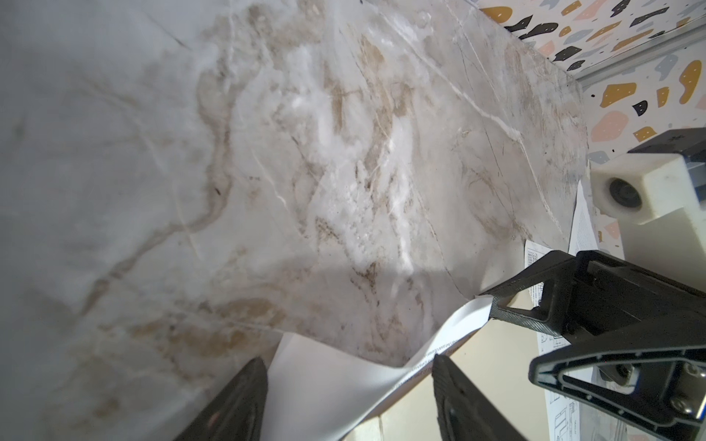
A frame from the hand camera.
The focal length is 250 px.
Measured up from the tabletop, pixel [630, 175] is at 0.088 m.
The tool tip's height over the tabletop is 0.024 m.
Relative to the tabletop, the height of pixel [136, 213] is 0.000 m.
